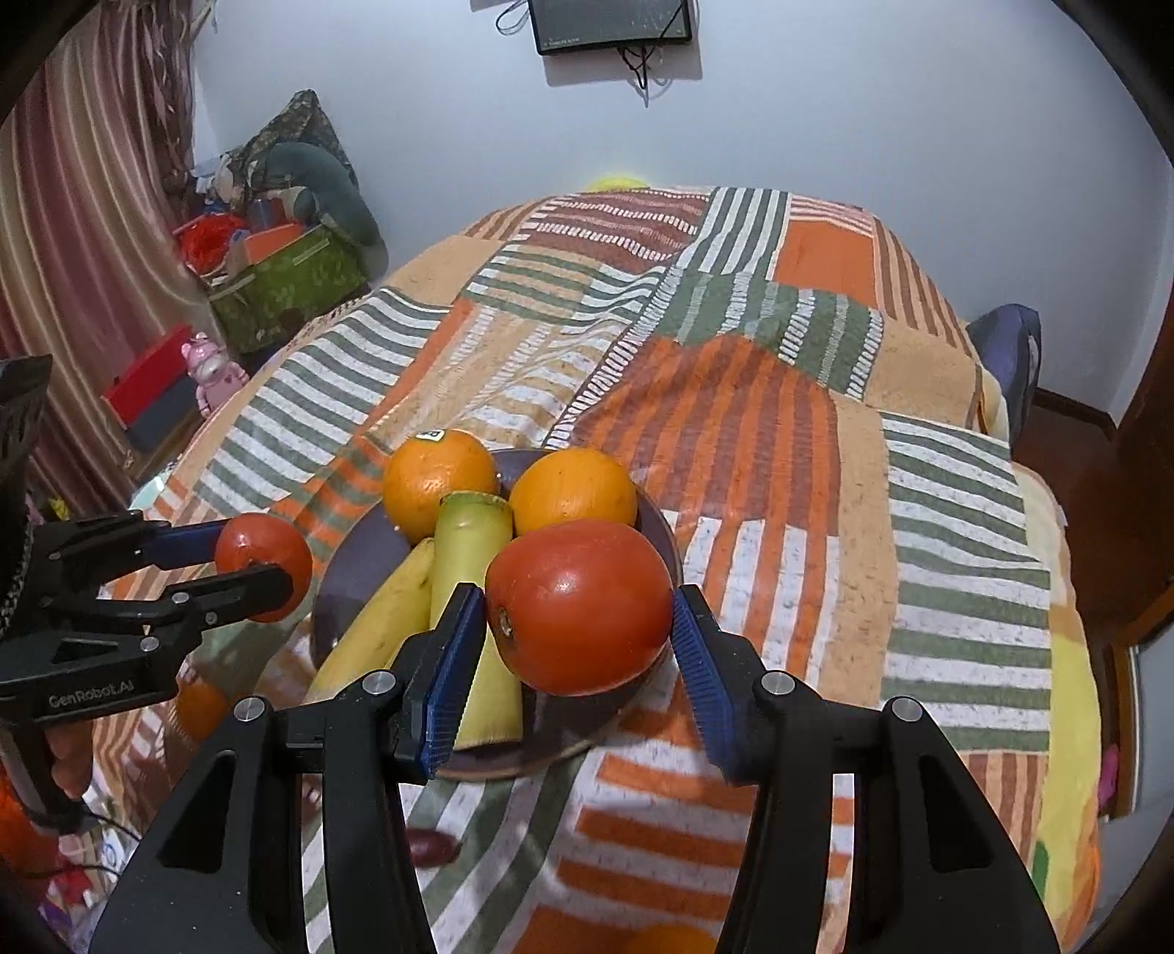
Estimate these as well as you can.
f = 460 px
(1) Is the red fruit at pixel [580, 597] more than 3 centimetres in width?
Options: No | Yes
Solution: Yes
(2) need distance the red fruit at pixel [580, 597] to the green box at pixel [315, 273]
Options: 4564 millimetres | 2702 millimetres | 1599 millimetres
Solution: 1599 millimetres
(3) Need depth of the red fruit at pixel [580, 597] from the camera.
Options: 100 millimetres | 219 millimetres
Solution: 100 millimetres
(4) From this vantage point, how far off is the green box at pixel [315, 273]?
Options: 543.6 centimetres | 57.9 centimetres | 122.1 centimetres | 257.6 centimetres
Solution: 122.1 centimetres
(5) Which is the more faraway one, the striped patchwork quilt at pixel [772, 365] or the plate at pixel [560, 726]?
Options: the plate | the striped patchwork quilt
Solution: the striped patchwork quilt
